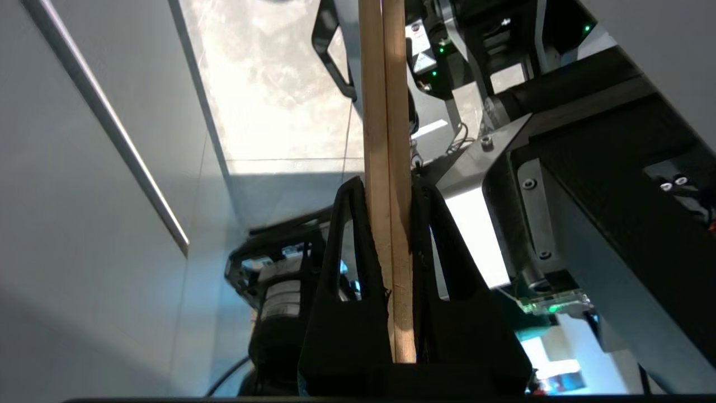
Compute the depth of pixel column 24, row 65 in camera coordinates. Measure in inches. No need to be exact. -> It's roughly 12 inches from the lens.
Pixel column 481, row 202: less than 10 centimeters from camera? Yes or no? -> No
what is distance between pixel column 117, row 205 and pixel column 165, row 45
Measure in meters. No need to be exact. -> About 0.37 meters.
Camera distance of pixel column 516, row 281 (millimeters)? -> About 363 millimeters.
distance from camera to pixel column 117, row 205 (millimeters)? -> Close to 435 millimeters.
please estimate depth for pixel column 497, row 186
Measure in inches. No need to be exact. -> Around 12 inches.
